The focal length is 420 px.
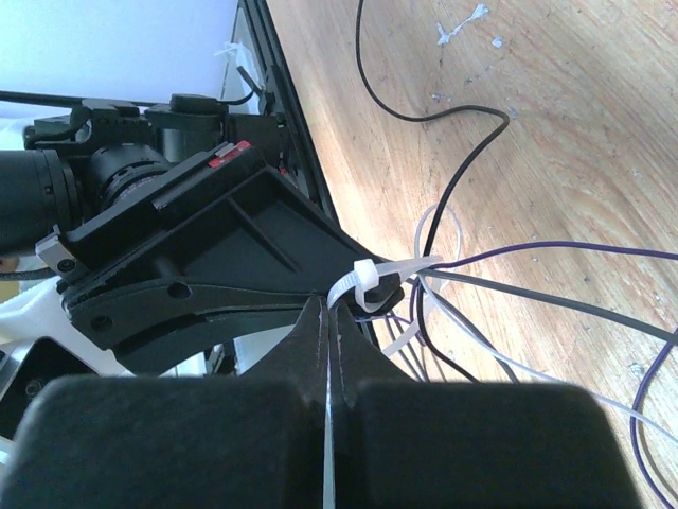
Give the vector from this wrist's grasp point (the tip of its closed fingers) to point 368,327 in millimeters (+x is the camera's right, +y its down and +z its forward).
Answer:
(28, 42, 206)

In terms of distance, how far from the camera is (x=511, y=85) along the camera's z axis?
0.210 meters

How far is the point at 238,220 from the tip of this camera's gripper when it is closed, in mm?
61

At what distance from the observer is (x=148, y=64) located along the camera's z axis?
26.51 inches

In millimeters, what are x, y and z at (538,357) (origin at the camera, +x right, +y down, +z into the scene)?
(99, 50, 207)

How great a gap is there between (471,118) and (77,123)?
24.8 cm

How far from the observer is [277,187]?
18.6 centimetres

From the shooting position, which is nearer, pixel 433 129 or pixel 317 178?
pixel 433 129

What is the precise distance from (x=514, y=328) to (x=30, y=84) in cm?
77.5

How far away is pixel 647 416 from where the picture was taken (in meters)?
0.163

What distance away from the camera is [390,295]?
14.8 cm

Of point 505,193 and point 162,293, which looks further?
point 505,193

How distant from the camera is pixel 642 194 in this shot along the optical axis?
16.0cm

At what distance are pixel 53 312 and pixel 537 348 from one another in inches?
8.96

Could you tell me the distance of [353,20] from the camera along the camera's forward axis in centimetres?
34.4

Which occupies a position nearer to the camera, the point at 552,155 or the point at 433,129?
the point at 552,155

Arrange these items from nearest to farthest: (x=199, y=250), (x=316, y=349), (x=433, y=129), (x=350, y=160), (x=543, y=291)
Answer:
1. (x=316, y=349)
2. (x=199, y=250)
3. (x=543, y=291)
4. (x=433, y=129)
5. (x=350, y=160)

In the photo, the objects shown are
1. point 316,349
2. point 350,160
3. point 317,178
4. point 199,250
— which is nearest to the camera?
point 316,349

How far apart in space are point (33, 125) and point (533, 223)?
31.3 cm

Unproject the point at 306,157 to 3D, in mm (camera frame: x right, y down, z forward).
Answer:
(-37, -105, 439)

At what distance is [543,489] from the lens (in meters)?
0.029

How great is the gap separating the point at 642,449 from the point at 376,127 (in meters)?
0.256

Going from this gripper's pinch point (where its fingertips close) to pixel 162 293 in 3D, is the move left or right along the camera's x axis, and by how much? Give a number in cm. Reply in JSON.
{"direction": "left", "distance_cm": 6.3}

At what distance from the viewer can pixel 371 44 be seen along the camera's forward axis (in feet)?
1.055

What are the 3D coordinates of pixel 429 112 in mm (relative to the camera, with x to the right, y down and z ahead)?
(57, -93, 267)

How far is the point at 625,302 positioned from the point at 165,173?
8.35 inches

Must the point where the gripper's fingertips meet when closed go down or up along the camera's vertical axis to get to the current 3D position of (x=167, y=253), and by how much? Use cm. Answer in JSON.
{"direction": "up", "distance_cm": 1.9}
